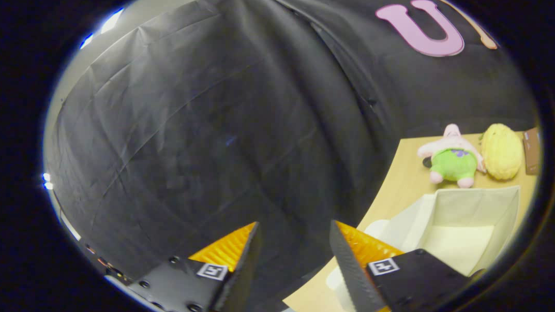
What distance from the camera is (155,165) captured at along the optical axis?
17.75 inches

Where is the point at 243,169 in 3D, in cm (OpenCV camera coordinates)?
(-11.0, 5.0, 54.6)

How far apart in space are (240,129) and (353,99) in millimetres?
467

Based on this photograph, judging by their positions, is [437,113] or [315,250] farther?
[315,250]

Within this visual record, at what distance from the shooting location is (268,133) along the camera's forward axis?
0.565 meters

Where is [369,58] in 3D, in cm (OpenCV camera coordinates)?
(35.8, -46.3, 50.3)

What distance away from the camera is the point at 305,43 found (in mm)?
541

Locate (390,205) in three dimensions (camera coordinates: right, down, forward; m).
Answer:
(0.319, 0.163, 0.390)

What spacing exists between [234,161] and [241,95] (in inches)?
9.82

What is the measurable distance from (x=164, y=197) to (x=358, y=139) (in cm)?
79.0

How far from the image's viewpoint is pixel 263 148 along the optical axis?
22.18 inches

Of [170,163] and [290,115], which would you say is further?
[290,115]

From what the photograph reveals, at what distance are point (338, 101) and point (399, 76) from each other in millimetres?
294

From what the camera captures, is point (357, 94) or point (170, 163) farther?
point (357, 94)

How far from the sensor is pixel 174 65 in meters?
0.439

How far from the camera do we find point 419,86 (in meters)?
0.428

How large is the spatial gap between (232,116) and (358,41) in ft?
1.995

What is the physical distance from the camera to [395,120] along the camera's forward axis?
0.604 m

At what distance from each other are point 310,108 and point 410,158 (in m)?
0.420

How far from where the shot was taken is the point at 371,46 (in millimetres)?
461

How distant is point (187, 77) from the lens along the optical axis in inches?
18.23
